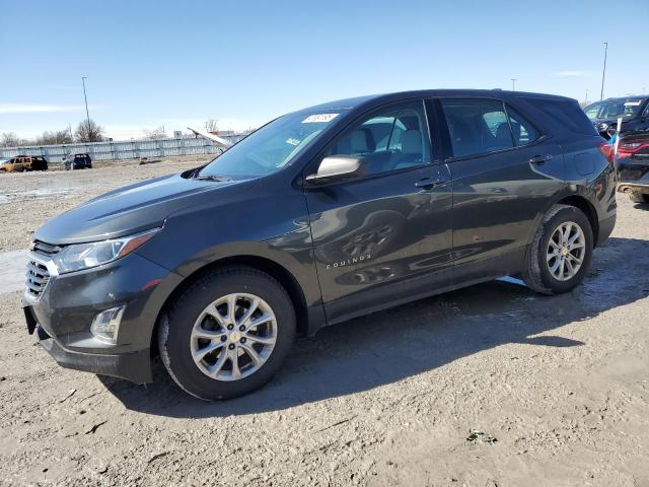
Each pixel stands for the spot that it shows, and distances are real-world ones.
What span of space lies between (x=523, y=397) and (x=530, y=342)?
0.82 meters

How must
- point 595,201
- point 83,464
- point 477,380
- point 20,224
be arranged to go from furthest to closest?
point 20,224, point 595,201, point 477,380, point 83,464

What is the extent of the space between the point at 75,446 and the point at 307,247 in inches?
66.5

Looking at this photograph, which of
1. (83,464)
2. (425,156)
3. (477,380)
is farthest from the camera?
(425,156)

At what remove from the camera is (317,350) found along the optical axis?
3.75 meters

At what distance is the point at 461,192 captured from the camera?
388 cm

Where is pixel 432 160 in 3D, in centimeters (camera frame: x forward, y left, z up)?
(385, -81, 62)

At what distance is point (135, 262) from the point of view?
2.79 metres

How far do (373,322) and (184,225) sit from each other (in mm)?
1901

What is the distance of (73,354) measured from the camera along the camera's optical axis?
2906 mm

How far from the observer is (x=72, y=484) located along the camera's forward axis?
244cm

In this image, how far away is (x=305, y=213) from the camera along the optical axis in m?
3.25

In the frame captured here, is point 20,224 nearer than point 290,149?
No

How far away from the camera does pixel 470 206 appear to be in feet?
12.9

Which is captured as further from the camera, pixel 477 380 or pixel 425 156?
pixel 425 156

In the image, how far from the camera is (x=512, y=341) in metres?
3.73

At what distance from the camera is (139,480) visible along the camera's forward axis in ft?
8.02

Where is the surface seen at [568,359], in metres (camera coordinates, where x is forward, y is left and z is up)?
(3.41, -1.62, -0.77)

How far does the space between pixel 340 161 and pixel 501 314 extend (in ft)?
6.71

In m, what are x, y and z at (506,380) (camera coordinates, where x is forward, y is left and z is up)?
(3.16, -1.12, -0.84)

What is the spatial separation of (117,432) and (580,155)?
14.0 feet

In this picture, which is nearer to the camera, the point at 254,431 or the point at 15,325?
the point at 254,431

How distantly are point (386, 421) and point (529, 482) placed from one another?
0.78 meters
